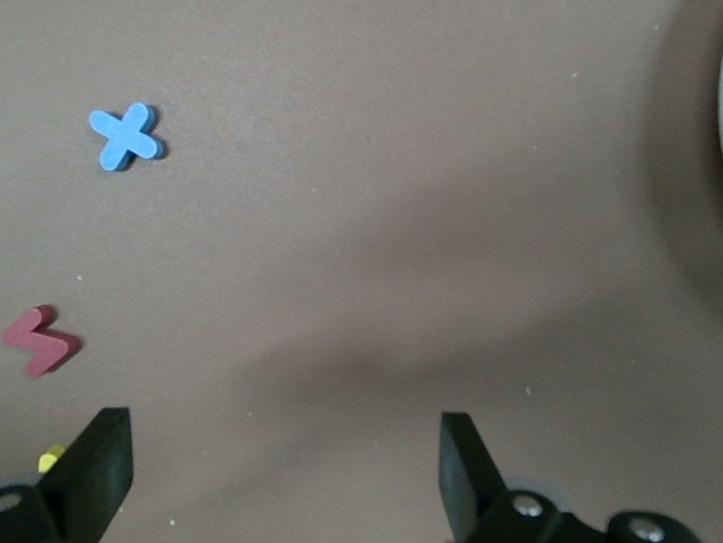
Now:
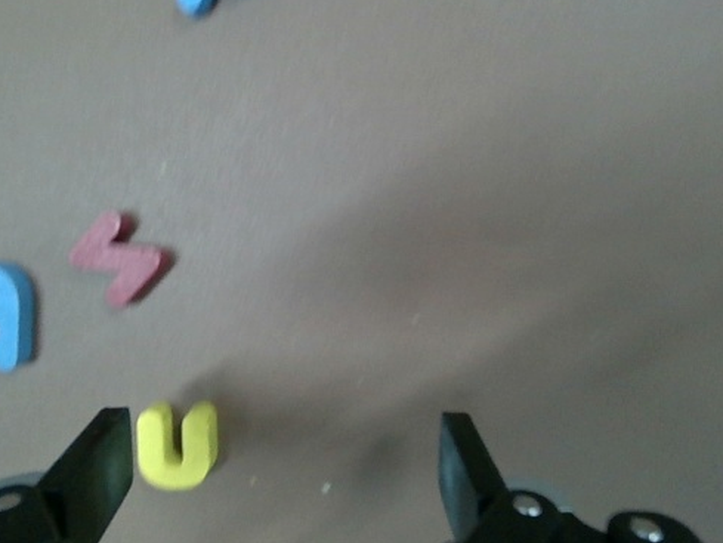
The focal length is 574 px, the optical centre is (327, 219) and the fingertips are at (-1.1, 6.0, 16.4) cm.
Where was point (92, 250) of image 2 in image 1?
[19, 333]
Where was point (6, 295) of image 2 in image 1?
out of view
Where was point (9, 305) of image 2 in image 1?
out of view
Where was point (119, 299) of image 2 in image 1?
[36, 369]
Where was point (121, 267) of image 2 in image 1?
[40, 347]
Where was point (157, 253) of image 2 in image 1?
[68, 341]
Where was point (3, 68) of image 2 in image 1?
out of view
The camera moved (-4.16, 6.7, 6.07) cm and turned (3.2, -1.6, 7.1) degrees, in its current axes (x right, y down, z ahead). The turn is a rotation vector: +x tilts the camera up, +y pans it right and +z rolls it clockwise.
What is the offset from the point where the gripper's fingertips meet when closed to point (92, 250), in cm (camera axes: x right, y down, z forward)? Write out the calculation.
In image 1: (19, 333)
Lens distortion: small
With the camera's turn undone = (19, 333) rotated by (-3.2, 1.6, -7.1) degrees = (53, 401)
Shift in y = 401 − 250 = 151 px
Pixels from centre = 401 − 219 = 182 px
Depth = (focal length × move down − pixels from centre × move ahead) / shift = (574 × 6.7 − 182 × 6.07) / 151 = (3845.8 − 1104.74) / 151 = 2741.06 / 151 = 18.2 cm
Right of the camera = (x − centre x) × depth / focal length = (92 − 327) × 18.2 / 574 = -7.5 cm
Down from the camera = (y − centre y) × depth / focal length = (250 − 219) × 18.2 / 574 = 1.0 cm
From the fingertips = (right, down, depth) − fingertips = (-7.5, 1.0, 18.2) − (-1.1, 6.0, 16.4) = (-6.4, -5.0, 1.8) cm
Would the fingertips close on that exact spot? no
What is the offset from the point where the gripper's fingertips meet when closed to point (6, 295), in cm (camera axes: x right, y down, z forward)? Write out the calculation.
In image 1: out of view, so can't triangulate
Depth by eye ≈ 17.9 cm
Right of the camera = (x − centre x) × depth / focal length = (6 − 327) × 17.9 / 574 = -10.0 cm
Down from the camera = (y − centre y) × depth / focal length = (295 − 219) × 17.9 / 574 = 2.4 cm
From the fingertips = (right, down, depth) − fingertips = (-10.0, 2.4, 17.9) − (-1.1, 6.0, 16.4) = (-8.9, -3.6, 1.5) cm
Would the fingertips close on that exact spot? no
